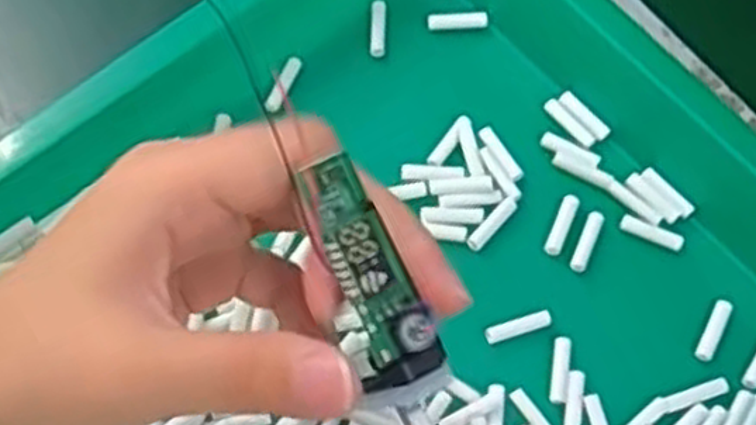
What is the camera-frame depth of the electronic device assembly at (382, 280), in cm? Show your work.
Edges: (335, 152), (417, 405)
Physical span across the view ≈ 5.4 cm
Span in pixels = √((417 − 335)² + (405 − 152)²) = 266 px
Focal length ≈ 1000 px
Distance from the camera = focal length × physical span ÷ span in pixels = 1000 × 5.4 ÷ 266 = 20.3 cm
